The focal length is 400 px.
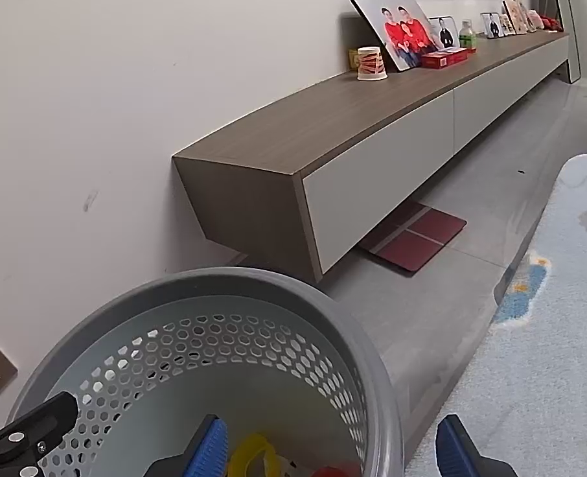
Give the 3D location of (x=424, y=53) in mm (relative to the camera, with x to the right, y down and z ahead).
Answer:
(356, -561, 1036)

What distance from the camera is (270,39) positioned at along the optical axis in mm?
835

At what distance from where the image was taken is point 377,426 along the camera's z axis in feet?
0.522

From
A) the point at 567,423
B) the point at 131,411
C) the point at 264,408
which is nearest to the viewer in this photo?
the point at 567,423

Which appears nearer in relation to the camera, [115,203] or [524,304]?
[524,304]

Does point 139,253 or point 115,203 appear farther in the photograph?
point 139,253

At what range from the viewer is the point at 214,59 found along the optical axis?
754 millimetres

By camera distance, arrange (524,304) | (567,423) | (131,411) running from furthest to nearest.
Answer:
(131,411)
(524,304)
(567,423)

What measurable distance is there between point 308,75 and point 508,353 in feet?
2.939

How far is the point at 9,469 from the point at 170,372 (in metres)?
0.227

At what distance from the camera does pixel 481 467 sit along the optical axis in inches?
2.90

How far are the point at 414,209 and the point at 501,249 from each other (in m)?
0.275

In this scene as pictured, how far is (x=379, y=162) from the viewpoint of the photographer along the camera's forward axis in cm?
70.5

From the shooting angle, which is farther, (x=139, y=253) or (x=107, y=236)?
(x=139, y=253)

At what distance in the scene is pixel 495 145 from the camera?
140.4 cm

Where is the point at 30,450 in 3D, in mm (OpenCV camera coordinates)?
(-102, 71, 110)

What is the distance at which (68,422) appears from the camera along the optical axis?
149mm

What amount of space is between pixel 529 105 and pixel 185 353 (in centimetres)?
217.8

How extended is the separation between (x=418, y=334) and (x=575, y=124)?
1.634 m

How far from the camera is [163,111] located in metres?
0.711

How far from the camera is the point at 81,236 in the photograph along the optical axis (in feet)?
2.127

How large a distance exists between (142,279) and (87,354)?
1.673 ft

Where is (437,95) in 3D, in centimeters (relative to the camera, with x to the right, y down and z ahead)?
(30.1, -32.9, 80.2)
